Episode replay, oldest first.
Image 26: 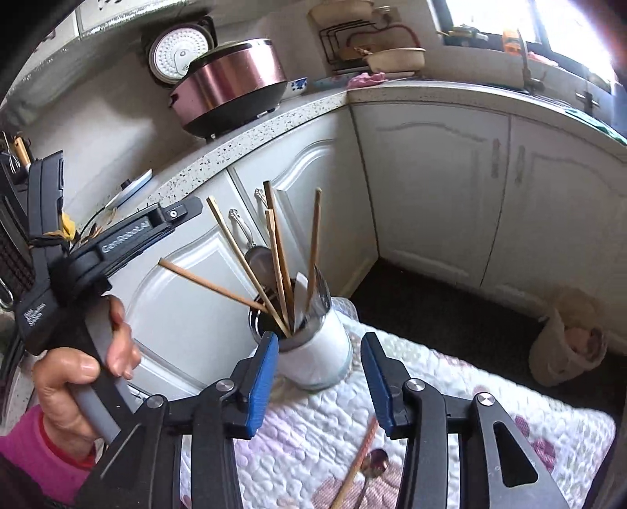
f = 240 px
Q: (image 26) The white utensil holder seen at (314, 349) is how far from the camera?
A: The z-distance from the camera to the white utensil holder seen at (314, 349) is 23.7 cm.
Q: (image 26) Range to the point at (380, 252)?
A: The distance between the lens and the point at (380, 252) is 102.5 cm.
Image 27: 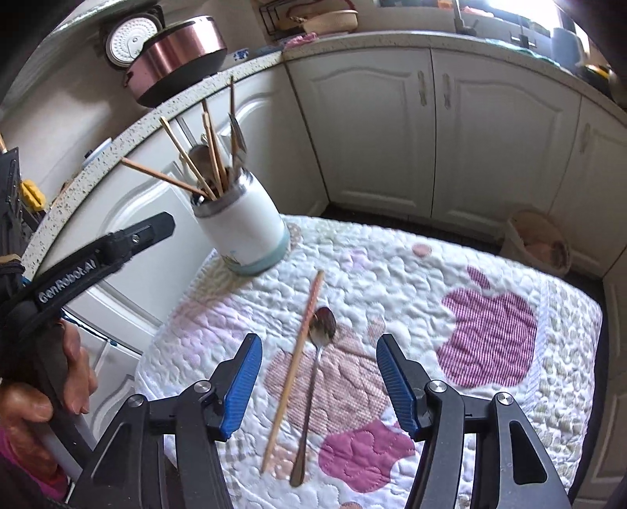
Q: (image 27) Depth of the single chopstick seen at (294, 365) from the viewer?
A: The single chopstick seen at (294, 365) sits 24.4 cm from the camera.
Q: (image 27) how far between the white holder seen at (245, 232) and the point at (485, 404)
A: Between the white holder seen at (245, 232) and the point at (485, 404), the distance is 27.9 cm.
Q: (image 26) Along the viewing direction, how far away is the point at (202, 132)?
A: The z-distance from the camera to the point at (202, 132) is 50.3 cm.
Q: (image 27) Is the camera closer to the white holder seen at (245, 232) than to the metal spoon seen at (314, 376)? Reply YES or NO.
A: NO.
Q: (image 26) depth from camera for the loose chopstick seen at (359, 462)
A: The loose chopstick seen at (359, 462) lies at roughly 21.7 cm from the camera.
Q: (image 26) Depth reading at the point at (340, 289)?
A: Seen from the camera, the point at (340, 289) lies at a depth of 88.1 cm.
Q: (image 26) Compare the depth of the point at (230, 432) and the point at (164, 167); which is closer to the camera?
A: Looking at the point at (230, 432) and the point at (164, 167), the camera sits closer to the point at (230, 432).
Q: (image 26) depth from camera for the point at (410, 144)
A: Along the camera's viewing axis, the point at (410, 144) is 57.9 cm out.
